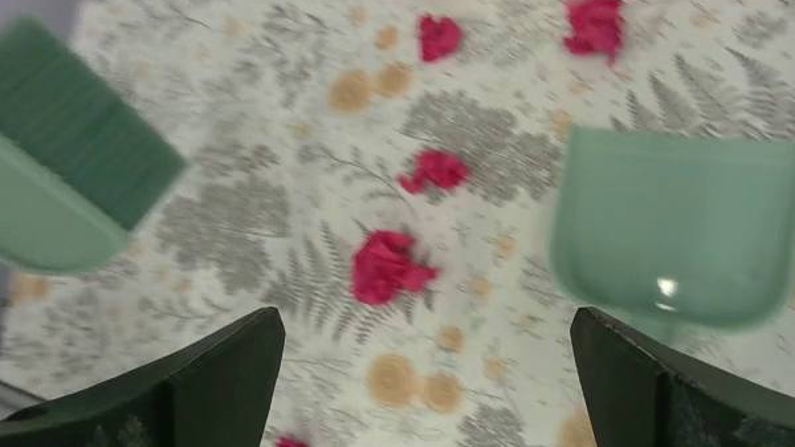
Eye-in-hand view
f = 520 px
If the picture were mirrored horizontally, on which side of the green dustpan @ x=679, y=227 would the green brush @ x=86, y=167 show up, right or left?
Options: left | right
right

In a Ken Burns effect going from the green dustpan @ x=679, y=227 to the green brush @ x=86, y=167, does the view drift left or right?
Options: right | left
left

